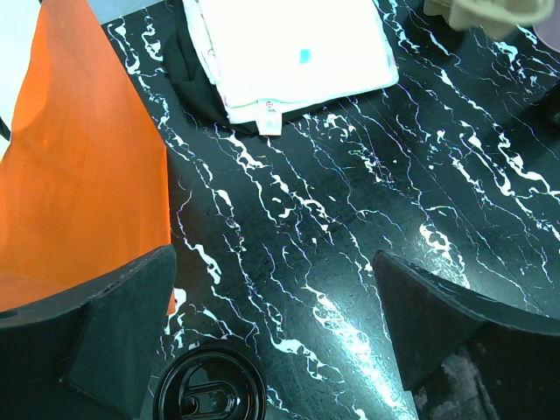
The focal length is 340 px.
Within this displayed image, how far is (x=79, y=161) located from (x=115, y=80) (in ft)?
0.36

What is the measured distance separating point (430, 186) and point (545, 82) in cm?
27.1

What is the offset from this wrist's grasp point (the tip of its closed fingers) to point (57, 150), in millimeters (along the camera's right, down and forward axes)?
(-111, -51, 22)

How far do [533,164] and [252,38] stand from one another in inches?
16.48

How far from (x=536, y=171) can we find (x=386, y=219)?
0.744ft

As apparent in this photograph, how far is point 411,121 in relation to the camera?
18.64 inches

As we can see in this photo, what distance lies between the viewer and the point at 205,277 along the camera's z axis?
0.39 metres

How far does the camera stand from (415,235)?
16.41 inches

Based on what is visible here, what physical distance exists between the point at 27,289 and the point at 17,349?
10.5 centimetres

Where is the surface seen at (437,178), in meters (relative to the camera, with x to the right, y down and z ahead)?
(0.204, -0.045, 0.445)

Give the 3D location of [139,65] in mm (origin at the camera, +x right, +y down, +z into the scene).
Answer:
(-202, -211, 483)

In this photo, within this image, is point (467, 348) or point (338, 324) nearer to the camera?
point (467, 348)

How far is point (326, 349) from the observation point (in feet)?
1.21

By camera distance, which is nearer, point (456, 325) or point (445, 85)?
point (456, 325)

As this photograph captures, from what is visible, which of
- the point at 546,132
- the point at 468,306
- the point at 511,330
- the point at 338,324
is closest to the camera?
the point at 511,330

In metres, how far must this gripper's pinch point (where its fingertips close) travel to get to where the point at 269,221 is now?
0.27

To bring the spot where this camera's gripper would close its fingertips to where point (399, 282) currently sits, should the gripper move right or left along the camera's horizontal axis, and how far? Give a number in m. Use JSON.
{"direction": "right", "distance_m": 0.044}

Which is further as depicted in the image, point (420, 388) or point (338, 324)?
point (338, 324)

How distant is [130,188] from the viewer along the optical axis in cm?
27.9

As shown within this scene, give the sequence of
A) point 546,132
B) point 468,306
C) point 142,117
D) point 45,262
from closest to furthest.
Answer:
point 468,306, point 45,262, point 142,117, point 546,132

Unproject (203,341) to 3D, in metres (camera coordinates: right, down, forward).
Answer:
(-0.083, 0.138, 0.364)

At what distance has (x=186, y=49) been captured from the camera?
1.529 feet

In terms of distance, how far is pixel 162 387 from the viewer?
272mm

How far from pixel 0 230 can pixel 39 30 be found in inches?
3.96

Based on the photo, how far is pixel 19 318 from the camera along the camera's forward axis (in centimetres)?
7.0

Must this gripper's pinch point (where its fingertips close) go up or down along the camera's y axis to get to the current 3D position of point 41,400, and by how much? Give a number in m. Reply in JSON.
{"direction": "down", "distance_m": 0.018}

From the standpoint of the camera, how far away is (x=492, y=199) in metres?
0.44
